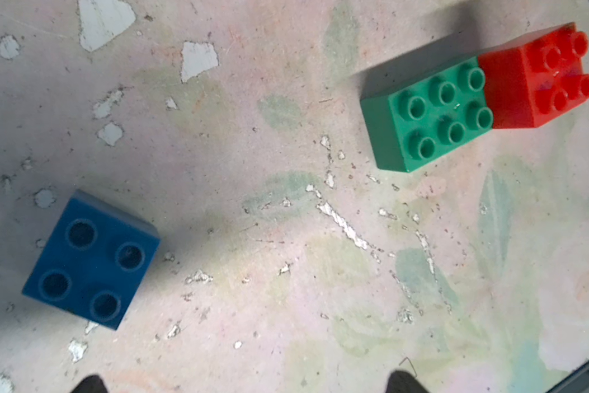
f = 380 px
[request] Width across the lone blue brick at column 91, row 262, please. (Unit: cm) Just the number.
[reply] 3.1
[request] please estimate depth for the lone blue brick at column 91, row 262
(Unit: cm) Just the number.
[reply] 11.8
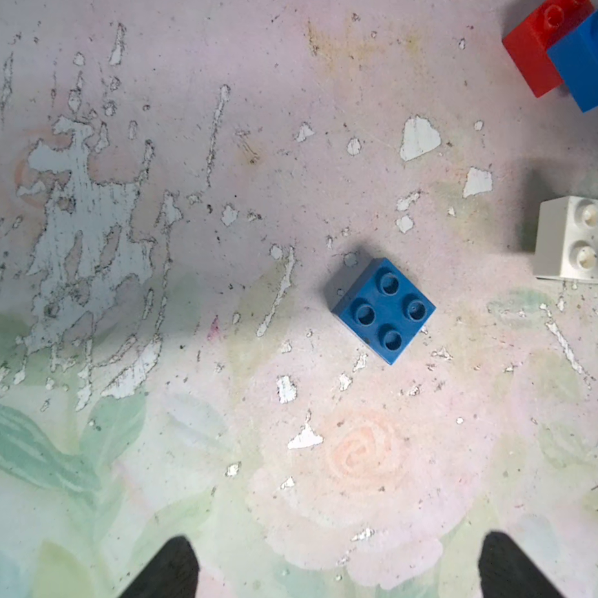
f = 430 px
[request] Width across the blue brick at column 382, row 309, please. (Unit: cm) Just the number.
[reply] 3.4
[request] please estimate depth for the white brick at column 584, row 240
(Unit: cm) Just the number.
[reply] 18.5
